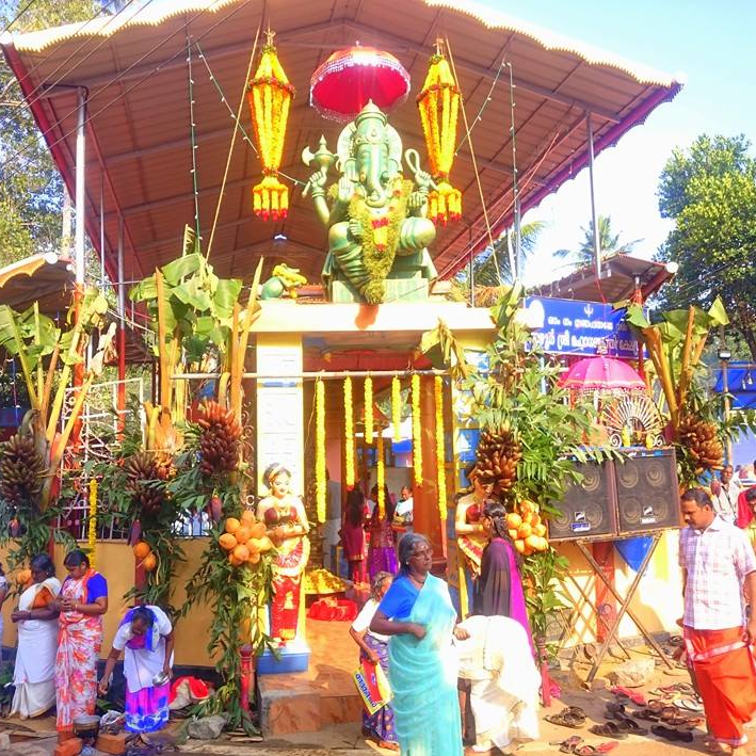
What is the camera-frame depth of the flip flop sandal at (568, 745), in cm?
521.5
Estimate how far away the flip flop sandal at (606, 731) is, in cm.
545.5
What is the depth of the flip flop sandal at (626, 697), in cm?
623.8
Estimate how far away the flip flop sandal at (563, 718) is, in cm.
566.0
